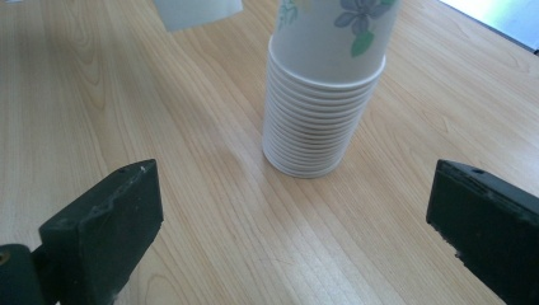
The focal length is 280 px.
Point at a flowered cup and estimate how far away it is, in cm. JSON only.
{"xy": [332, 33], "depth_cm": 13.1}
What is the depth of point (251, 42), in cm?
34.1
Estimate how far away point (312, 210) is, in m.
0.214
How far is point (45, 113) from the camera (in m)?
0.260
